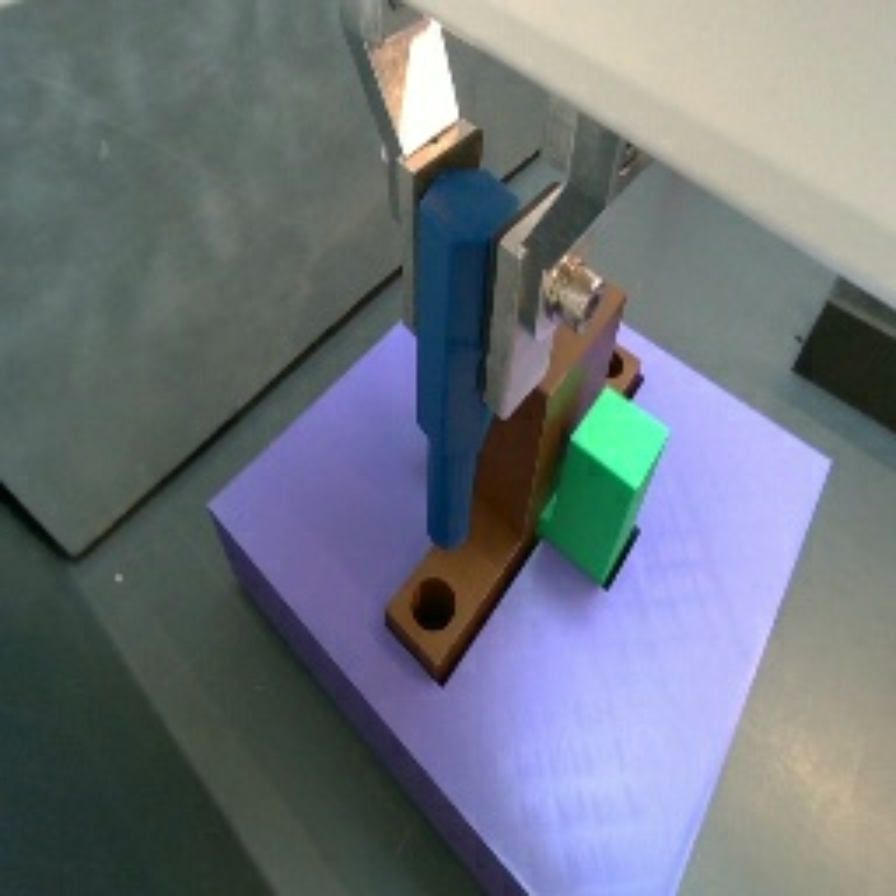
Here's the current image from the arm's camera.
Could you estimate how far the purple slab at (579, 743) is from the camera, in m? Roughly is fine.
0.22 m
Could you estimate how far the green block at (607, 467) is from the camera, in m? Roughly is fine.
0.21 m
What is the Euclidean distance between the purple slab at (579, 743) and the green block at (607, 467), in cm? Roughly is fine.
8 cm
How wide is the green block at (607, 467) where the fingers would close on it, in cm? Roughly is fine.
3 cm
